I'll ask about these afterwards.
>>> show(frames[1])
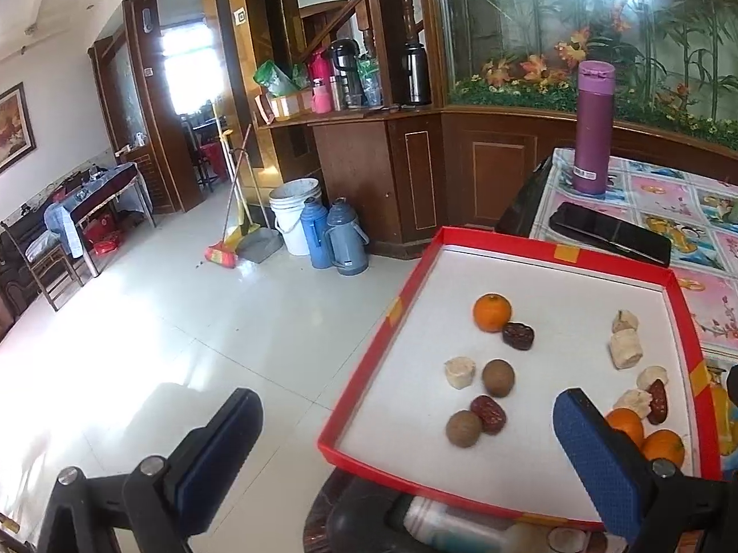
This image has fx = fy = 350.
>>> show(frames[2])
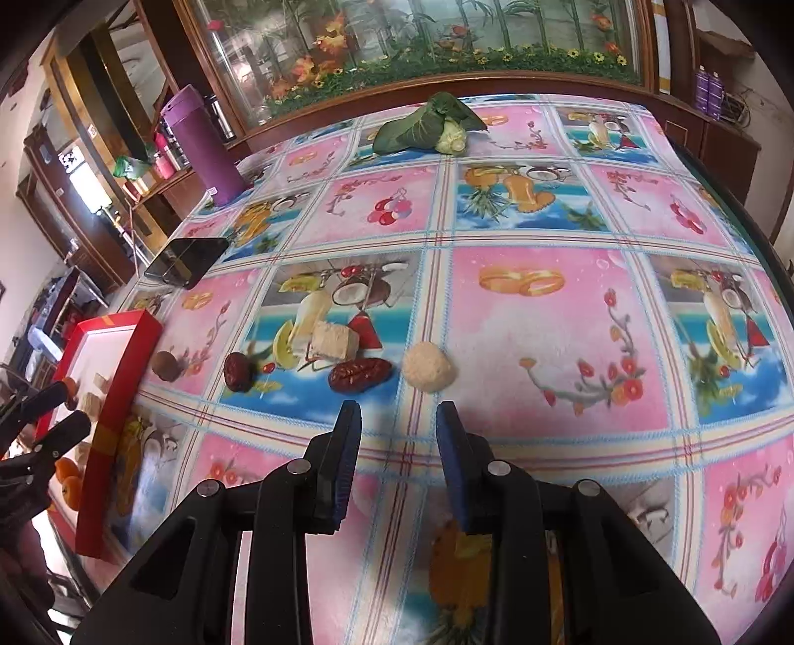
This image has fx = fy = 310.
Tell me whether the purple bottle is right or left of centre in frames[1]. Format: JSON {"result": "right"}
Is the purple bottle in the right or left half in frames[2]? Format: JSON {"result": "left"}
